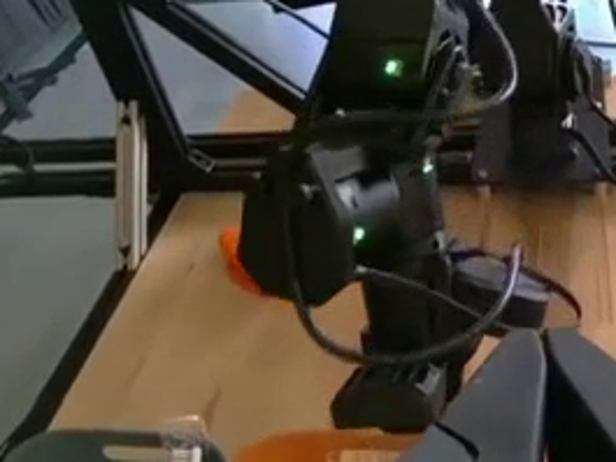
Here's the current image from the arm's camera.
Pixel [138, 228] and pixel [368, 131] differ in depth, and the closer of them is pixel [368, 131].
Pixel [368, 131] lies at a distance from pixel [215, 212] of about 39.6 cm.
The distance between the lens and pixel [324, 268] is 35.7 cm.
In the comparison between pixel [610, 131] and pixel [328, 363], the closer to the camera is pixel [328, 363].
